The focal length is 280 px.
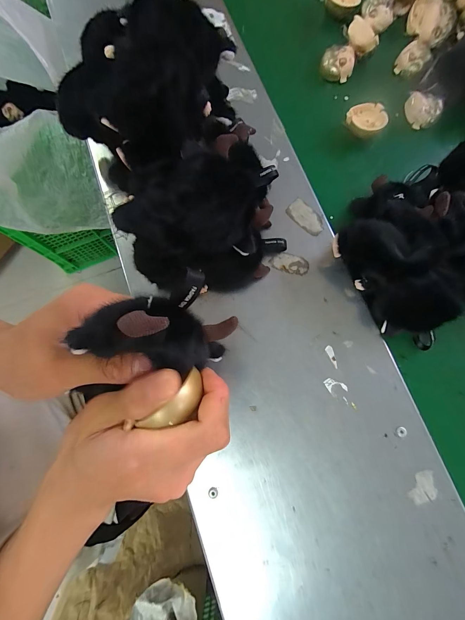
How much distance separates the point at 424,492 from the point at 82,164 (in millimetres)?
768

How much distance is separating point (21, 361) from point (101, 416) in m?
0.06

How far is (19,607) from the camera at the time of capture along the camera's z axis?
20.6cm

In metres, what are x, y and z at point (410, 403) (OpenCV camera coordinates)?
(0.179, 0.093, 0.276)

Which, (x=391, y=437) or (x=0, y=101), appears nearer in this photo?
(x=391, y=437)

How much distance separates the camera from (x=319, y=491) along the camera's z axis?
0.26 metres

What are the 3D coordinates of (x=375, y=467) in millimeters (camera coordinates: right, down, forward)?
(137, 150, 262)

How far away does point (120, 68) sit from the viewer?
22.7cm

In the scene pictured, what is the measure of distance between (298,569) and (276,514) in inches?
1.84

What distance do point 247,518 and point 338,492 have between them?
0.290 ft

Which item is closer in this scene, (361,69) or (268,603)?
(268,603)

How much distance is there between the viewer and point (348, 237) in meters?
0.27

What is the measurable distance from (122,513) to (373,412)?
356 millimetres

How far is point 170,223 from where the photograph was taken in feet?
0.74

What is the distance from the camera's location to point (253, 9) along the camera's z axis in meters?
0.56

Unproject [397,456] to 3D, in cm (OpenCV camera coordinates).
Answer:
(15.8, 14.0, 26.4)

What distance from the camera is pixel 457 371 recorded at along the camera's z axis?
307mm

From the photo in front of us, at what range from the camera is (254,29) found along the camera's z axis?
599mm

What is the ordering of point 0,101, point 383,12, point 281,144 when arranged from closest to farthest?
point 281,144
point 383,12
point 0,101

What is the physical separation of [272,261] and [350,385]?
0.15 metres

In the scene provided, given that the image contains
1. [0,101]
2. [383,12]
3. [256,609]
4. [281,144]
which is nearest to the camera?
[256,609]

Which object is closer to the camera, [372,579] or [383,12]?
[372,579]

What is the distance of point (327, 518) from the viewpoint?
0.25 meters
